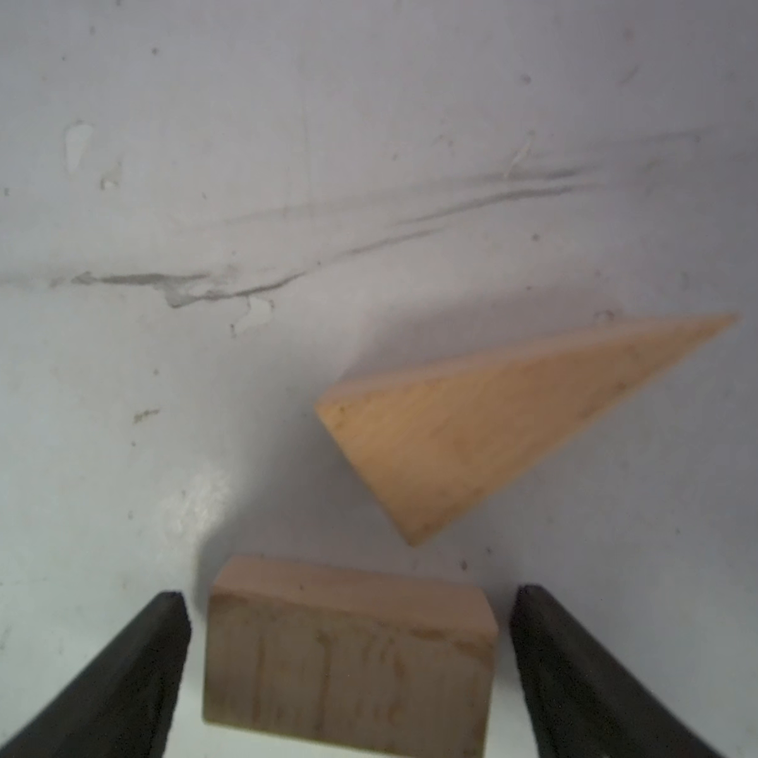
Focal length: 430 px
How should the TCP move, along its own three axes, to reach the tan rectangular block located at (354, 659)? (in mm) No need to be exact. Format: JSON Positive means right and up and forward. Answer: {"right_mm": 1, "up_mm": 0, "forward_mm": -9}
